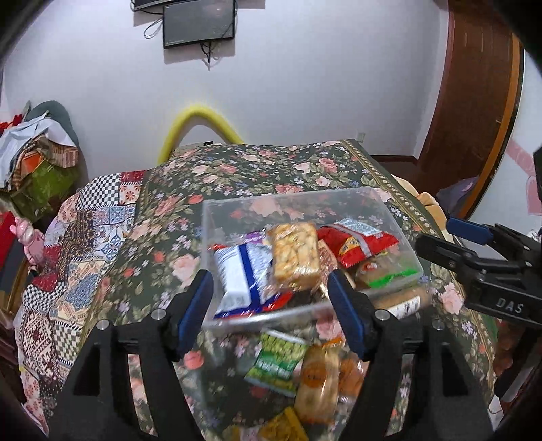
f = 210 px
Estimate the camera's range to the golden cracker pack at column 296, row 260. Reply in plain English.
About 19.3 centimetres.
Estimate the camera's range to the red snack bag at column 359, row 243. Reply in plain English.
About 22.8 centimetres.
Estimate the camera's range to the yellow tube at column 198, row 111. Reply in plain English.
About 109.0 centimetres.
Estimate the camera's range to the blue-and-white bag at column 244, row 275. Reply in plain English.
About 20.3 centimetres.
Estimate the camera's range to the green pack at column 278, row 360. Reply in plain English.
About 18.2 centimetres.
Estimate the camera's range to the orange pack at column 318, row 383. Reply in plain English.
About 15.1 centimetres.
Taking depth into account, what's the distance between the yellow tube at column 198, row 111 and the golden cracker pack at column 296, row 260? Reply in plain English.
Around 122.4 centimetres.
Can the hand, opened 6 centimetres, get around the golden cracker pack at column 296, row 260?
yes
